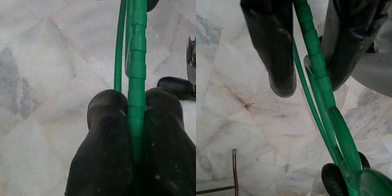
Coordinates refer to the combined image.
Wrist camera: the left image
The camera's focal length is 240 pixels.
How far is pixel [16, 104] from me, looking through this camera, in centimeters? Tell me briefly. From the lens, pixel [16, 104] is about 80.3 centimeters away.
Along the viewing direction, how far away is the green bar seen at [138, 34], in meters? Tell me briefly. From the lens, the green bar seen at [138, 34] is about 0.086 meters away.
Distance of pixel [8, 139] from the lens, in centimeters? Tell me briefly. The range from the camera to pixel [8, 139] is 78.3 centimeters.
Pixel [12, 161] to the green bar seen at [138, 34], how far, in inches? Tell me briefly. The green bar seen at [138, 34] lies at a distance from pixel [12, 161] of about 30.2 inches.
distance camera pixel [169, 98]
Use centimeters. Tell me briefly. The range from the camera to pixel [169, 98] is 8.2 centimeters.
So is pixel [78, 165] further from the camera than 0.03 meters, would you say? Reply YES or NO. YES
